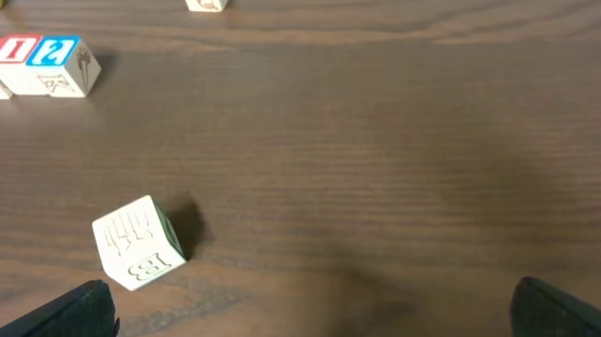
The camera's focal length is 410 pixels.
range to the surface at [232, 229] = 22 cm.
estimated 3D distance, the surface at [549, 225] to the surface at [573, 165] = 4 cm.
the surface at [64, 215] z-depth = 24 cm.
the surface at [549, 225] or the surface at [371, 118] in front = The surface at [549, 225].
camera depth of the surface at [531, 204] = 21 cm.
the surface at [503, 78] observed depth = 26 cm.
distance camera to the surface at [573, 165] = 22 cm.
